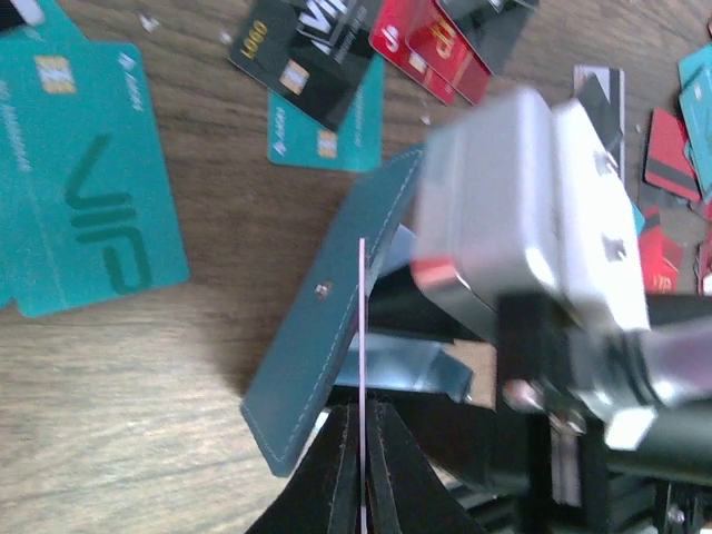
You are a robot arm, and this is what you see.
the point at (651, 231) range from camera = 330 mm
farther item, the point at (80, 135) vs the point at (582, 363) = The point at (80, 135)
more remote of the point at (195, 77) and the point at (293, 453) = The point at (195, 77)
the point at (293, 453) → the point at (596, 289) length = 94 mm
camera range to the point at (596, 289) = 63 mm
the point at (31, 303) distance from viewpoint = 142 mm
